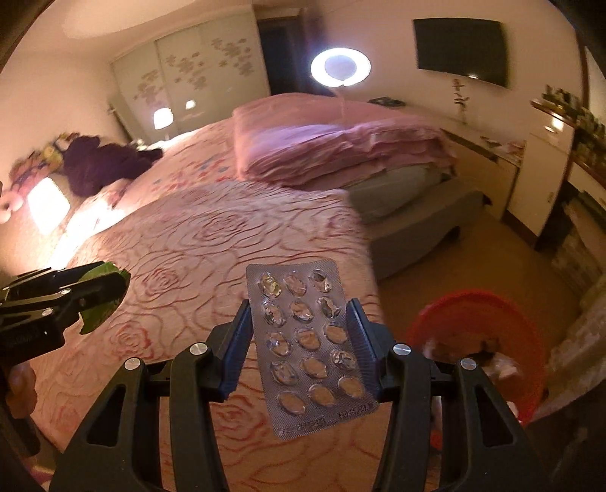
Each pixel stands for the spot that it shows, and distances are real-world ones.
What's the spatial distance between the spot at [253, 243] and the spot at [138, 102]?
379 cm

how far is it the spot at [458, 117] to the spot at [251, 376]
215 cm

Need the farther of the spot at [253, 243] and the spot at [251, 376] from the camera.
the spot at [253, 243]

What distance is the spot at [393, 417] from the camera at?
5 cm

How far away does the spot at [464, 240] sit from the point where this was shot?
100 cm

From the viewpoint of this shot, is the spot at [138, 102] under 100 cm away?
no

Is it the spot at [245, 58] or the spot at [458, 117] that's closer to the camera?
the spot at [458, 117]

